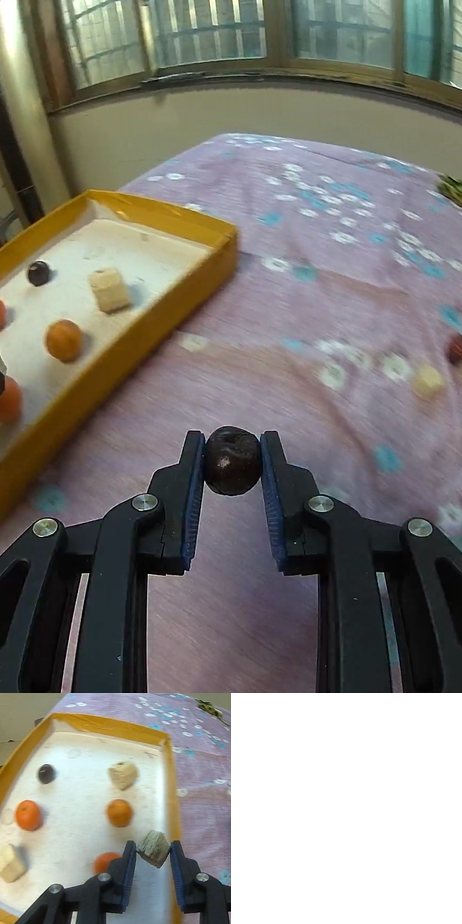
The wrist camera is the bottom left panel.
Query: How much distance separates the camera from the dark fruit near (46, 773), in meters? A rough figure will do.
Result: approximately 0.21 meters
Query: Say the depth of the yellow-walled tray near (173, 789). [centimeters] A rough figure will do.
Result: approximately 20 centimeters
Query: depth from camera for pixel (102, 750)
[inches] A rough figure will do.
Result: approximately 11 inches
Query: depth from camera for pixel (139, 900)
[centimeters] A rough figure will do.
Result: approximately 15 centimeters
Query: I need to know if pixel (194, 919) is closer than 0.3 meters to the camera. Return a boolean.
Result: true
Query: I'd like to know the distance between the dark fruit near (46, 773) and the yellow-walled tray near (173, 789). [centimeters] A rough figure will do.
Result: approximately 17 centimeters
